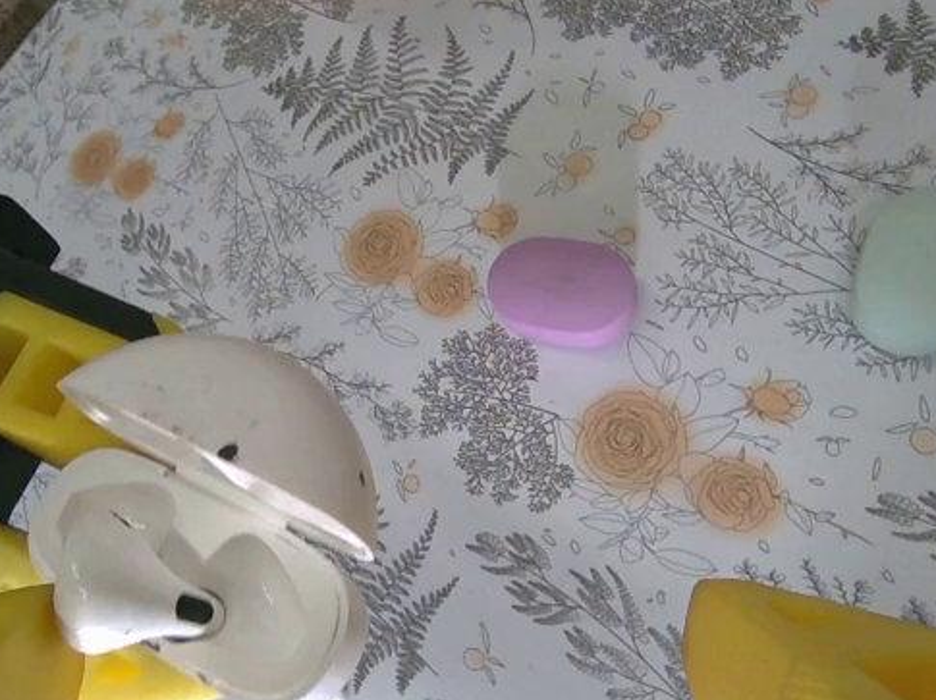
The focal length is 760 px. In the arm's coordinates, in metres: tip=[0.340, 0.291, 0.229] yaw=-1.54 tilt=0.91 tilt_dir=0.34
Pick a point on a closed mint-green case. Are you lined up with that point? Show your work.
Closed mint-green case: pixel (925, 270)
Going straight down, the gripper lands at: (385, 621)
Error right in the picture ≈ 0.130 m
Error up in the picture ≈ 0.114 m
Picture right, in the arm's axes = (cos(yaw), sin(yaw)) = (cos(-1.54), sin(-1.54)) = (0.031, -1.000)
Picture up, in the arm's axes = (-sin(yaw), cos(yaw)) = (1.000, 0.031)
Move = error right × picture right + error up × picture up = 0.130 × (0.031, -1.000) + 0.114 × (1.000, 0.031) = (0.118, -0.126) m
Target = tip + move = (0.340, 0.291) + (0.118, -0.126) = (0.458, 0.165) m
Distance to move = √(0.118² + (-0.126)²) = 0.173 m
Lined up (within 0.02 m)? 0.173 ≥ 0.02, so no
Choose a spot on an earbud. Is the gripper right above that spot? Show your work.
Earbud: pixel (120, 577)
Going straight down, the gripper lands at: (385, 621)
Error right in the picture ≈ -0.032 m
Error up in the picture ≈ 0.005 m
Picture right, in the arm's axes = (cos(yaw), sin(yaw)) = (cos(-1.54), sin(-1.54)) = (0.031, -1.000)
Picture up, in the arm's axes = (-sin(yaw), cos(yaw)) = (1.000, 0.031)
Move = error right × picture right + error up × picture up = -0.032 × (0.031, -1.000) + 0.005 × (1.000, 0.031) = (0.004, 0.032) m
Target = tip + move = (0.340, 0.291) + (0.004, 0.032) = (0.344, 0.323) m
Distance to move = √(0.004² + 0.032²) = 0.032 m
Lined up (within 0.02 m)? 0.032 ≥ 0.02, so no
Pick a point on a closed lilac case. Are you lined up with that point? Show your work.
Closed lilac case: pixel (564, 292)
Going straight down, the gripper lands at: (385, 621)
Error right in the picture ≈ 0.009 m
Error up in the picture ≈ 0.129 m
Picture right, in the arm's axes = (cos(yaw), sin(yaw)) = (cos(-1.54), sin(-1.54)) = (0.031, -1.000)
Picture up, in the arm's axes = (-sin(yaw), cos(yaw)) = (1.000, 0.031)
Move = error right × picture right + error up × picture up = 0.009 × (0.031, -1.000) + 0.129 × (1.000, 0.031) = (0.129, -0.005) m
Target = tip + move = (0.340, 0.291) + (0.129, -0.005) = (0.469, 0.286) m
Distance to move = √(0.129² + (-0.005)²) = 0.129 m
Lined up (within 0.02 m)? 0.129 ≥ 0.02, so no
